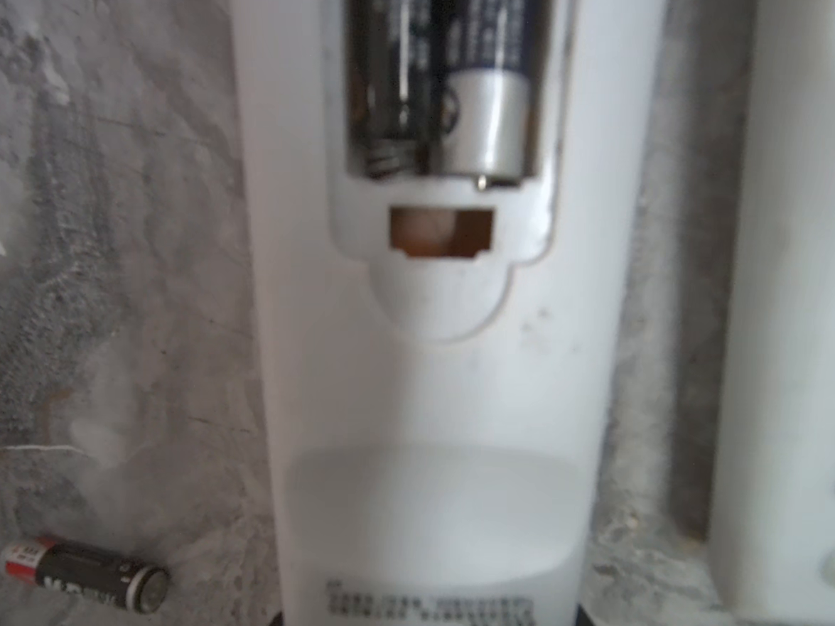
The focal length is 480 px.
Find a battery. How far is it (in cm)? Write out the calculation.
Position in the image: (62, 565)
Opposite edges: (4, 549), (166, 593)
Span in pixels = √((166 − 4)² + (593 − 549)²) = 168 px
Real span ≈ 4.4 cm
Distance from the camera = focal length × real span / span in pixels = 480 × 4.4 / 168 = 12.6 cm
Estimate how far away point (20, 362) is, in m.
0.114
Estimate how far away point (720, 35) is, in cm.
6.4
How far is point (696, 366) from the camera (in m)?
0.076
